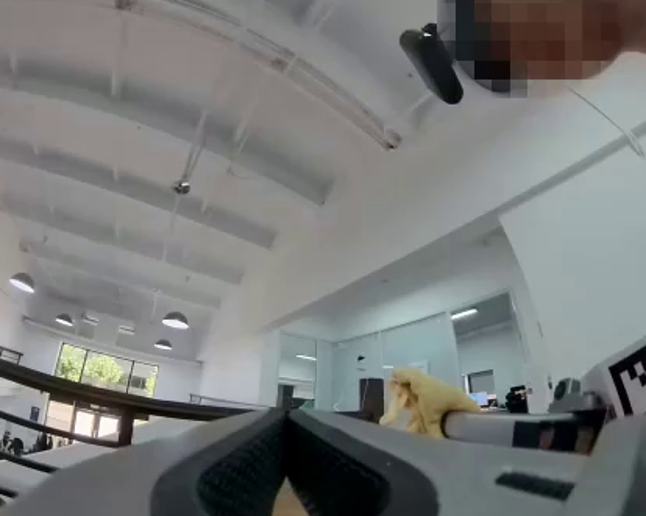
am i right that the cloth at (428, 399) is further from camera than the spot at (468, 342)
A: Yes
B: No

B: No

Is the spot at (153, 180) in front of the spot at (178, 239), as seen from the camera?
A: No
B: Yes

B: Yes

How far back from the lens is the spot at (323, 133)?
A: 15.5 feet
B: 8.8 feet
C: 27.3 feet

B: 8.8 feet

What is the Euclidean distance between the spot at (323, 133) and the cloth at (428, 399)?
A: 14.0 feet
B: 20.1 feet
C: 9.7 feet

C: 9.7 feet

Depth estimate for the spot at (141, 248), please.
A: 12.7 feet
B: 8.0 feet
C: 20.1 feet

A: 12.7 feet

How far does the spot at (216, 225) lie from the point of view of this shot?
A: 22.6 feet
B: 12.2 feet

B: 12.2 feet

Tell me how far into the scene the spot at (270, 398) sits, measured from the camera.
A: 11.4 feet
B: 21.6 feet

A: 11.4 feet

